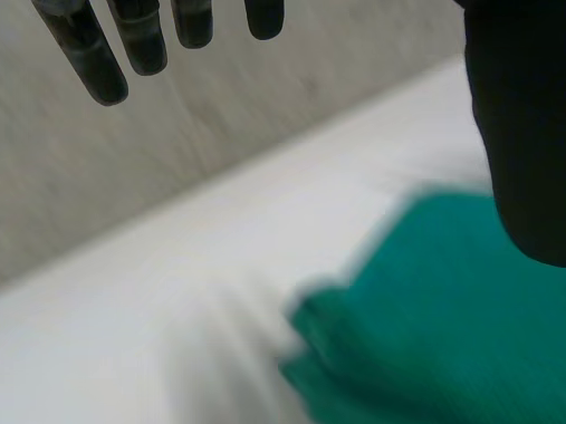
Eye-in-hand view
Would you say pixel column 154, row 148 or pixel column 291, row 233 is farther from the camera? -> pixel column 154, row 148
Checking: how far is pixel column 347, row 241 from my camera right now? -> around 406 millimeters
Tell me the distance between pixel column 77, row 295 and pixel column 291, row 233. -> around 261 millimeters
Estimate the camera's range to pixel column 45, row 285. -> around 559 millimeters
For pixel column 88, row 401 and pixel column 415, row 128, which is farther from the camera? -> pixel column 415, row 128
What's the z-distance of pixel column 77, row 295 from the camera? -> around 503 millimeters
